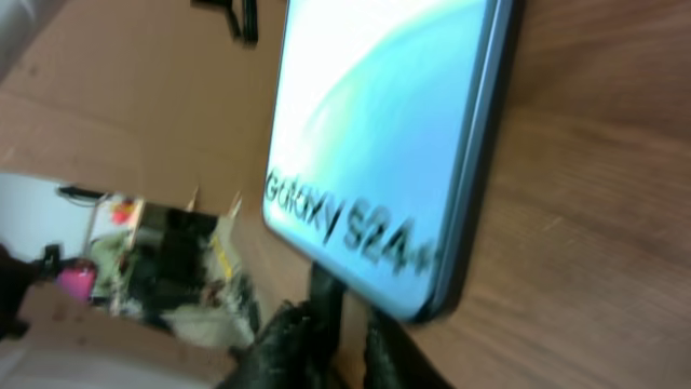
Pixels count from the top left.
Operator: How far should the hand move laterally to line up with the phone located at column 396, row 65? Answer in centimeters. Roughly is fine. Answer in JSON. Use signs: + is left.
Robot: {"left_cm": -1}
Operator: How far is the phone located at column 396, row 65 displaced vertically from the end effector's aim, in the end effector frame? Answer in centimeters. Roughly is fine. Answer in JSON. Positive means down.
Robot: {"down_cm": -7}
